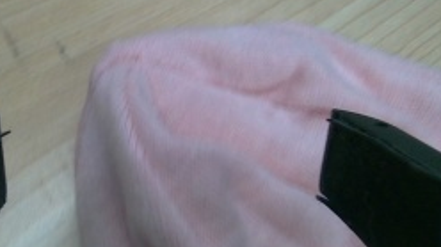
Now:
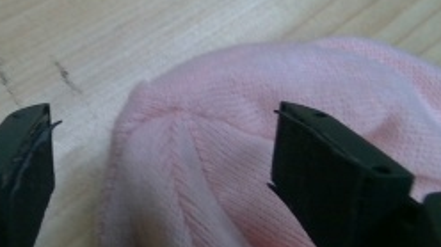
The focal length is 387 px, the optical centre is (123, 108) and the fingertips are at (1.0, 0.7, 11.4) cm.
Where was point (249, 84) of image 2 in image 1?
[195, 43]
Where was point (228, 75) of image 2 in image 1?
[179, 38]
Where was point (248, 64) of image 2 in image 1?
[195, 32]
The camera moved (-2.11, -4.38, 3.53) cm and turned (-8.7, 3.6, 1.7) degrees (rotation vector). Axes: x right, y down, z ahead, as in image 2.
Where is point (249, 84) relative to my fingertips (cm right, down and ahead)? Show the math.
Match in image 1: (195, 43)
Lens distortion: small
Without the rotation = (195, 43) rotated by (8.7, -3.6, -1.7) degrees = (169, -20)
Disparity in y = -20 - 84 = -104 px
Pixels from centre = -20 - 108 = -128 px
Depth = (focal length * move down - pixels from centre * move ahead) / disparity = (387 * (-4.38) - (-128) * 3.53) / (-104) = (-1695.06 - (-451.84)) / (-104) = -1243.22 / (-104) = 12.0 cm
Right of the camera = (x - centre x) * depth / focal length = (249 - 123) * 12.0 / 387 = 3.9 cm
Down from the camera = (y - centre y) * depth / focal length = (84 - 108) * 12.0 / 387 = -0.7 cm
Offset = (right, down, depth) - fingertips = (3.9, -0.7, 12.0) - (1.0, 0.7, 11.4) = (2.9, -1.4, 0.6) cm
Between the fingers? maybe
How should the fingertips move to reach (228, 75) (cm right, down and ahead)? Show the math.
Match in image 1: (179, 38)
Lens distortion: small
Without the rotation = (179, 38) rotated by (8.7, -3.6, -1.7) degrees = (153, -26)
Disparity in y = -26 - 75 = -101 px
Pixels from centre = -26 - 108 = -134 px
Depth = (focal length * move down - pixels from centre * move ahead) / disparity = (387 * (-4.38) - (-134) * 3.53) / (-101) = (-1695.06 - (-473.02)) / (-101) = -1222.04 / (-101) = 12.1 cm
Right of the camera = (x - centre x) * depth / focal length = (228 - 123) * 12.1 / 387 = 3.3 cm
Down from the camera = (y - centre y) * depth / focal length = (75 - 108) * 12.1 / 387 = -1.0 cm
Offset = (right, down, depth) - fingertips = (3.3, -1.0, 12.1) - (1.0, 0.7, 11.4) = (2.3, -1.7, 0.7) cm
Between the fingers? maybe
